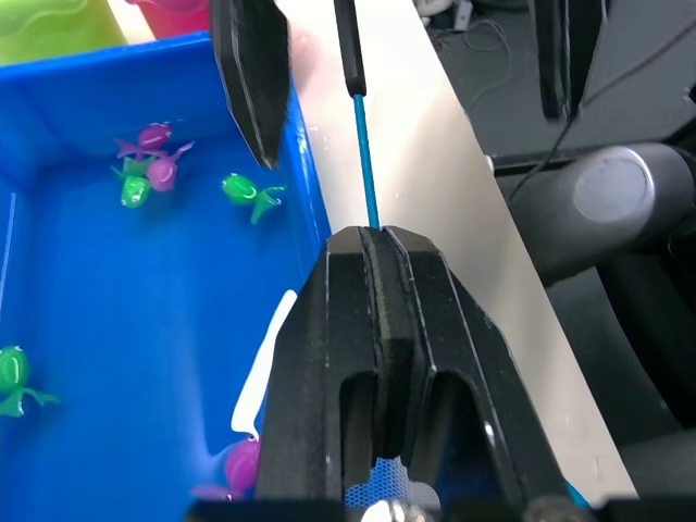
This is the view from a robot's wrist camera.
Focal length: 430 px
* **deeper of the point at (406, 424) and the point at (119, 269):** The point at (119, 269).
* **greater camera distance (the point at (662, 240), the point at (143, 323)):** The point at (662, 240).
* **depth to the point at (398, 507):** 2.1 inches.
